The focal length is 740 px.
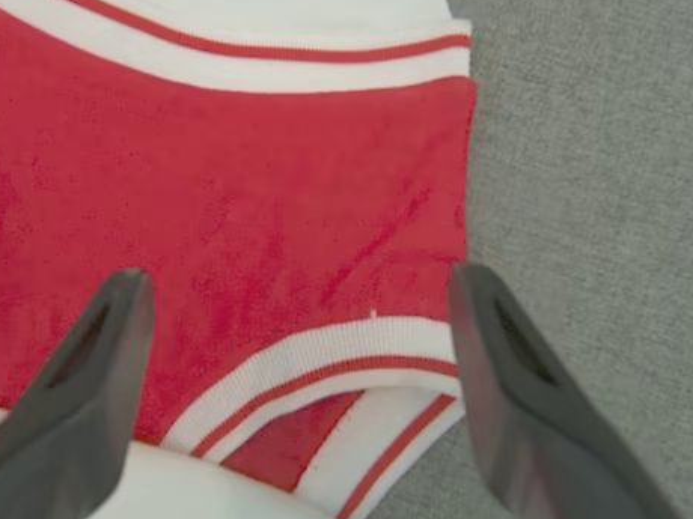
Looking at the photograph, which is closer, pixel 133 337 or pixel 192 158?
pixel 133 337

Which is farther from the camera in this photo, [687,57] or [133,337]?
[687,57]

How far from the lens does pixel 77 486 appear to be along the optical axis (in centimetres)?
7.8

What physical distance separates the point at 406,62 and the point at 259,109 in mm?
41

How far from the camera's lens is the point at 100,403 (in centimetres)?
8.2

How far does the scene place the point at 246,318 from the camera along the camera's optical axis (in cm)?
19.0

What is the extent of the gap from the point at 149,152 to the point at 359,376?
0.081 meters

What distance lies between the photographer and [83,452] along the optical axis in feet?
0.259

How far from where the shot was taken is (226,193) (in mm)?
193

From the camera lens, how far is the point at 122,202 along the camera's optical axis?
19.4 cm

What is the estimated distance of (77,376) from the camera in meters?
0.084

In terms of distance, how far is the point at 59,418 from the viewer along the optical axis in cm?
7.7

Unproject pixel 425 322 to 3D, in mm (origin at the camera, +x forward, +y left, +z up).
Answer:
(187, -19, -16)

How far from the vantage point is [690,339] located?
0.656 ft

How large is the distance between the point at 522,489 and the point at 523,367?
0.047 feet

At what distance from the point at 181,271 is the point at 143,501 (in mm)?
57

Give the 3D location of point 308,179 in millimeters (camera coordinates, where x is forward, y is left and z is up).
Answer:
(194, 10, 21)

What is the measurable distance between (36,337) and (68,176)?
44mm

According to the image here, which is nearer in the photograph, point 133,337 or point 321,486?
point 133,337

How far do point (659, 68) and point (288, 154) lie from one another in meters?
0.103

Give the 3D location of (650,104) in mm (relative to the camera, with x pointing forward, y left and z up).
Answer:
(206, -81, 42)
